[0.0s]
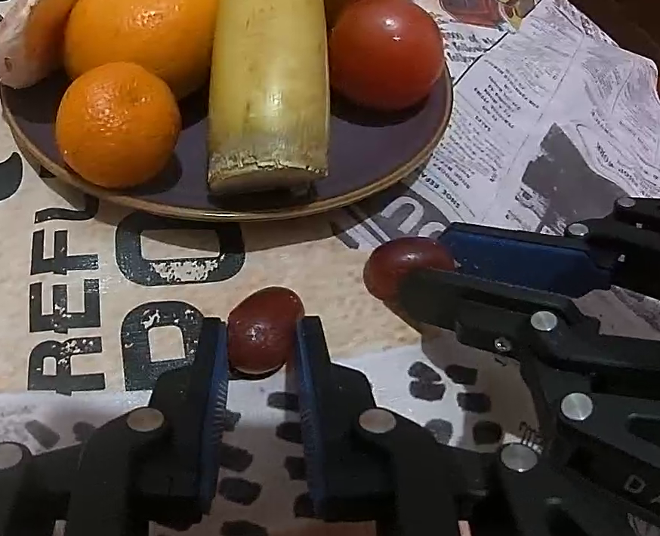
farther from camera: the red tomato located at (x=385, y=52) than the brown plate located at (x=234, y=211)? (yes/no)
yes
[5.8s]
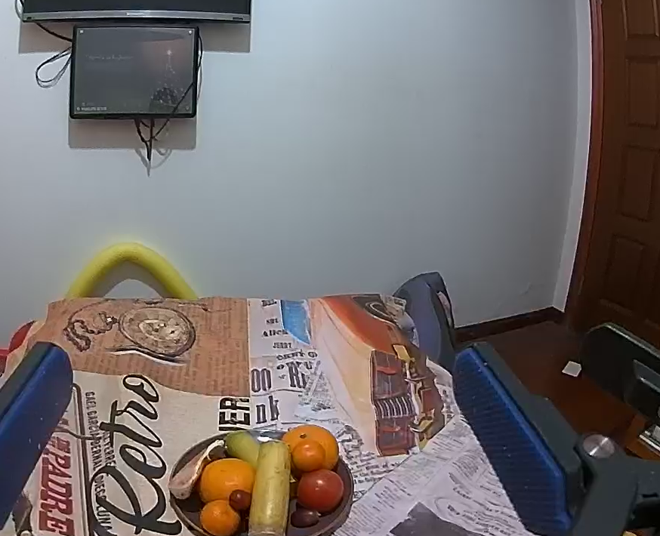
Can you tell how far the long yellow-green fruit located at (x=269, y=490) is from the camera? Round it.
about 40 cm
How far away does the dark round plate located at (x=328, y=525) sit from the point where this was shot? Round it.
about 41 cm
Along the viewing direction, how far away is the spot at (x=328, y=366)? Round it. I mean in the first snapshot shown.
about 10 cm
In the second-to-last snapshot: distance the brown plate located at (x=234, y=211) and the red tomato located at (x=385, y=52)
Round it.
about 8 cm
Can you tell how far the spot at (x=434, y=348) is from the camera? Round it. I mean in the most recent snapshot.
about 165 cm
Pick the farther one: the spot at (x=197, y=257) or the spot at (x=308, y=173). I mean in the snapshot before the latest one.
the spot at (x=197, y=257)
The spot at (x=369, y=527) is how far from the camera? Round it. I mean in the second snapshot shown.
about 43 cm
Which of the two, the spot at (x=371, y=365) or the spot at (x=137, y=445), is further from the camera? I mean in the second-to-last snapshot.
the spot at (x=371, y=365)
